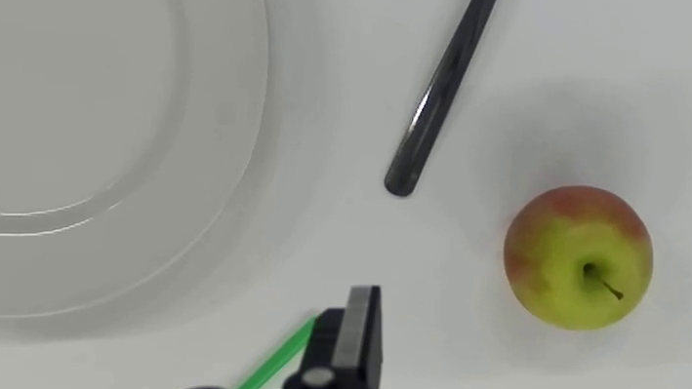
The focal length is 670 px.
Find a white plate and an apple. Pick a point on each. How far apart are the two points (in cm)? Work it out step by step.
White plate: pixel (41, 37), depth ≈ 30.5 cm
Apple: pixel (579, 256), depth ≈ 29.0 cm
Gap across the image ≈ 26.2 cm
Depth gap = 30.5 - 29.0 = 1.5 cm
Distance = √(gap across the image² + depth gap²) = √(26.2² + 1.5²) = 26.2 cm
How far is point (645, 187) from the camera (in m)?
0.349
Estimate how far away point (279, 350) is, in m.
0.353
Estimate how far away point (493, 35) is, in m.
0.325
